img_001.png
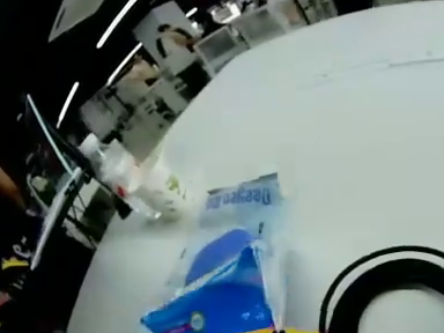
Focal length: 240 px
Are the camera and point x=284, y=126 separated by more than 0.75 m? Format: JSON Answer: {"estimate": false}
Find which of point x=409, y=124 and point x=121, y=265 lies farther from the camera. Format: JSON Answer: {"estimate": "point x=121, y=265"}
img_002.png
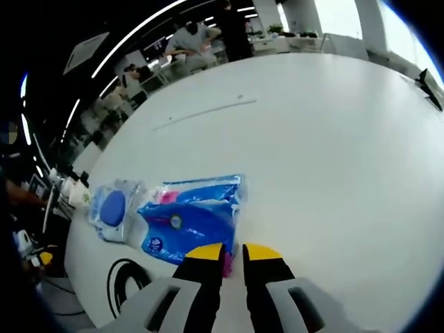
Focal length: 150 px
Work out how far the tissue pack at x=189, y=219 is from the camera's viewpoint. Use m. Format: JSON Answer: {"estimate_m": 0.115}
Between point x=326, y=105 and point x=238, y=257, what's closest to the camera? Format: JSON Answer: {"estimate": "point x=238, y=257"}
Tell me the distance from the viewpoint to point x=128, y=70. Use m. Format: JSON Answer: {"estimate_m": 1.975}
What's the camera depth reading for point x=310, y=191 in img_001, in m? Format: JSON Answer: {"estimate_m": 0.232}
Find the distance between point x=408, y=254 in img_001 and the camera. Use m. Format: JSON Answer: {"estimate_m": 0.126}
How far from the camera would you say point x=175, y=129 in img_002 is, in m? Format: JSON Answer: {"estimate_m": 0.325}
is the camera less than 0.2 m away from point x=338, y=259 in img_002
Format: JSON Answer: {"estimate": true}
